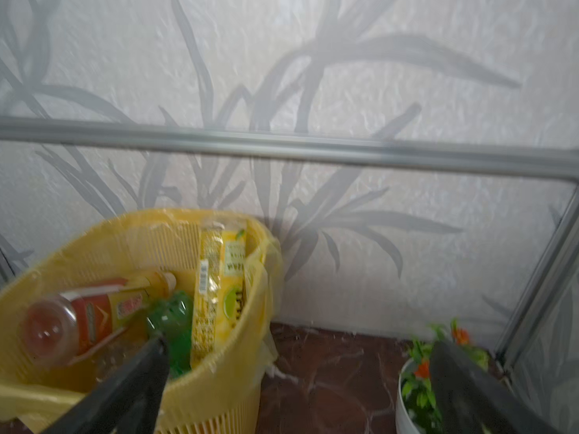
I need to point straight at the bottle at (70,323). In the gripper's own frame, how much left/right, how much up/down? 216mm left, 128mm down
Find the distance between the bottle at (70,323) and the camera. about 257mm
